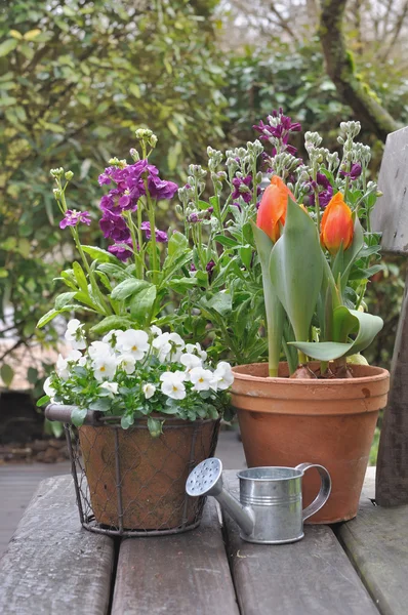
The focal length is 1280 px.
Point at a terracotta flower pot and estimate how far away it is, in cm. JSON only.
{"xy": [312, 426], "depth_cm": 119.4}
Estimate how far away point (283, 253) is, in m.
1.167
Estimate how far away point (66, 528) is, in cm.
120.1
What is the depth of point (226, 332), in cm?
132.4
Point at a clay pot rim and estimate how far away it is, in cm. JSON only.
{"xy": [309, 381], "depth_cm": 118.6}
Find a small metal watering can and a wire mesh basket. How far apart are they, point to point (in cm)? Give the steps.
Small metal watering can: pixel (262, 499), depth ≈ 113.9 cm
Wire mesh basket: pixel (134, 472), depth ≈ 117.1 cm
Gap across the image ≈ 11.8 cm
Depth gap = 117.1 − 113.9 = 3.2 cm
Total distance = √(gap across the image² + depth gap²) = √(11.8² + 3.2²) = 12.2 cm
